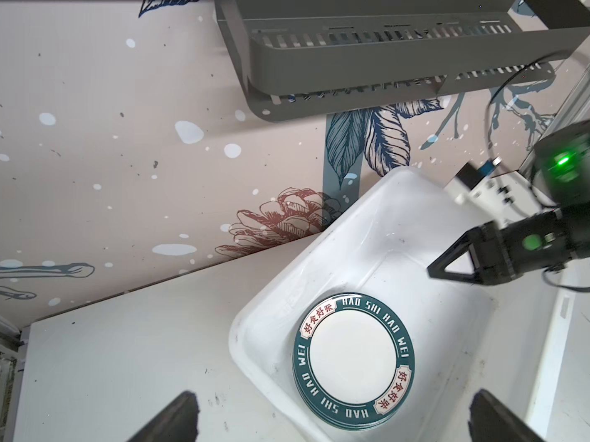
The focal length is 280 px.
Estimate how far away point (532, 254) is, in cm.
30.8
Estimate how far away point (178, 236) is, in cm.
46.9
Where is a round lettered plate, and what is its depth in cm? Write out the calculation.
Position in the image: (352, 345)
Edges: (293, 369), (413, 352)
Apparent size = √((413 - 293)² + (369 - 352)²) = 121 px
Actual size ≈ 18.1 cm
Distance from the camera = focal length × actual size / apparent size = 280 × 18.1 / 121 = 41.9 cm
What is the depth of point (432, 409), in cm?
41.2
